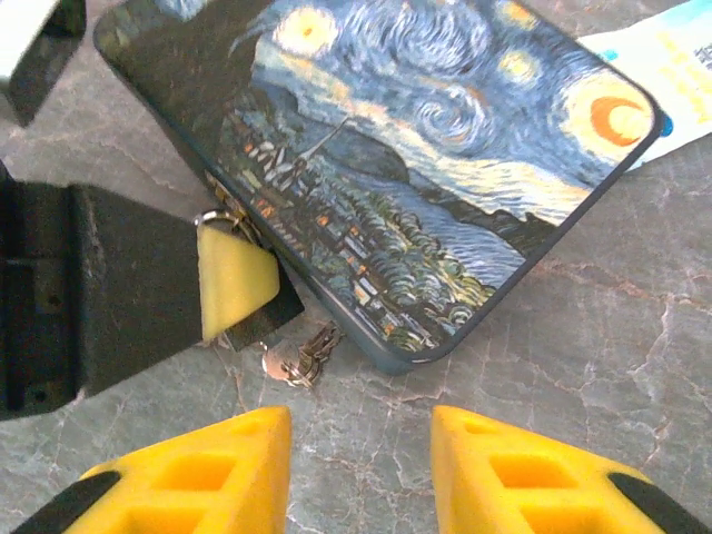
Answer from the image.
[INFO] which nearer the spot at (441,464) vs the key at (292,359): spot at (441,464)
[INFO] range to the starry-night tin at (446,167) (centimetres): 13.7
[INFO] the padlock at (272,313) distance to camera (centimetres): 16.6
[INFO] the spot at (594,269) camera depth (centimetres): 20.3
[INFO] the spot at (482,247) depth estimate (centimetres): 12.9
[INFO] distance the key at (292,359) to the padlock at (272,313) (centimetres): 3.9
